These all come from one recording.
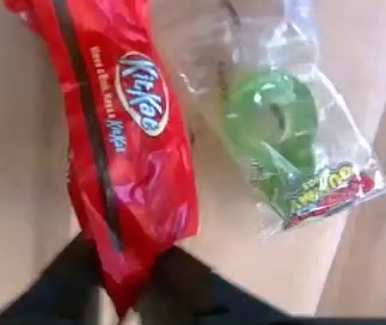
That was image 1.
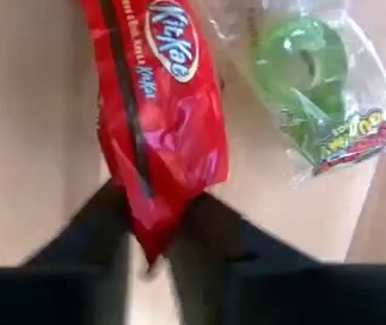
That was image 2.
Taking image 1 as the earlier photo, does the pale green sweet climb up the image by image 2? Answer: yes
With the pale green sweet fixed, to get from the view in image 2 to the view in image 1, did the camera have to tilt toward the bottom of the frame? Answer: no
